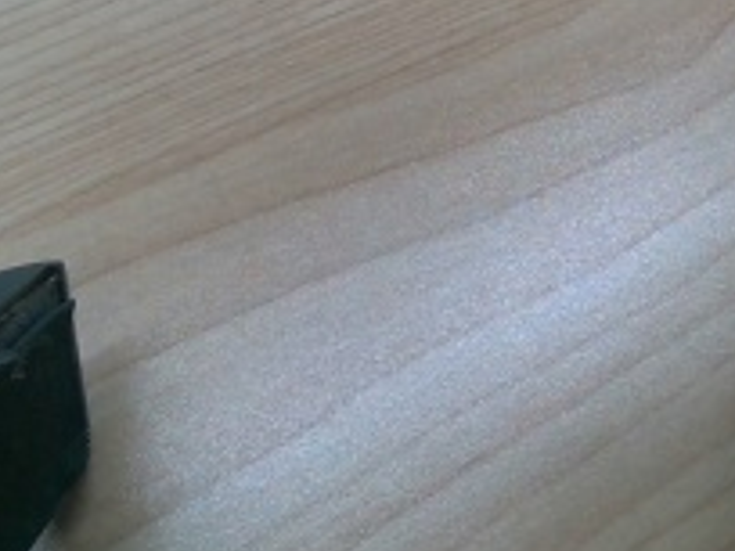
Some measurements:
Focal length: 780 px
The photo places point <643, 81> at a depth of 15cm.
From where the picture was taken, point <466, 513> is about 12cm away.
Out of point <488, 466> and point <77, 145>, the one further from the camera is point <77, 145>.
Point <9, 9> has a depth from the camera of 16cm.
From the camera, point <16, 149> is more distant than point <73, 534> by 3cm.
